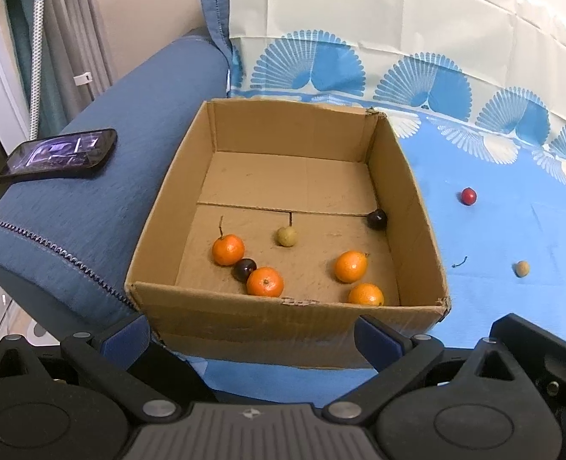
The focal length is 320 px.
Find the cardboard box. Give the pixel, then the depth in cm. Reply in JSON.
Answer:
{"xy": [195, 161], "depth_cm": 41.6}

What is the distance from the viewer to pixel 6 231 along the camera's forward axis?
221mm

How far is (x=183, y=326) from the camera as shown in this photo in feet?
0.893

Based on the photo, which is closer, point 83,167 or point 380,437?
point 380,437

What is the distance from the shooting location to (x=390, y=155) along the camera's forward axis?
0.421m

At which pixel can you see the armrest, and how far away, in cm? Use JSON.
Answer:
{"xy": [101, 218], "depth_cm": 27.7}

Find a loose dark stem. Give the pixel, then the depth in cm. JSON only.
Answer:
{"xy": [462, 263], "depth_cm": 42.3}

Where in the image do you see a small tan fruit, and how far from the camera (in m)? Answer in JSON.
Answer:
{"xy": [522, 269], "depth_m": 0.397}

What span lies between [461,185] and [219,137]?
18.01 inches

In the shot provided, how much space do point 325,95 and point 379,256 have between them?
1.543 ft

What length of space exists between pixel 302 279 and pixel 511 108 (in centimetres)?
75.9

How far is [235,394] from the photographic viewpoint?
1.007ft

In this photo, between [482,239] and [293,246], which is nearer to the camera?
[293,246]

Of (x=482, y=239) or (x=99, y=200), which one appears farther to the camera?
(x=482, y=239)

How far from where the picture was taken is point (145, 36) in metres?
0.802

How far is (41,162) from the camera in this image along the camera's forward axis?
0.274 m

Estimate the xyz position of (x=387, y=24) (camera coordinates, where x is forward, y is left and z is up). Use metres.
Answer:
(0.580, -0.248, 0.464)

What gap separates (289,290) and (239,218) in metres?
0.130

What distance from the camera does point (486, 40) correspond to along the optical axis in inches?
21.68

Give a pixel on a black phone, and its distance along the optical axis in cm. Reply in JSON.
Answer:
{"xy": [58, 153], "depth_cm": 28.5}

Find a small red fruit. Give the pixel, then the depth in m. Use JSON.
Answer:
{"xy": [468, 196], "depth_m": 0.499}

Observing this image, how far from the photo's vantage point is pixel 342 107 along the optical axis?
1.525 feet

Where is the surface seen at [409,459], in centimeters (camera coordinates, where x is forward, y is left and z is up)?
(4.1, -2.3, -3.9)
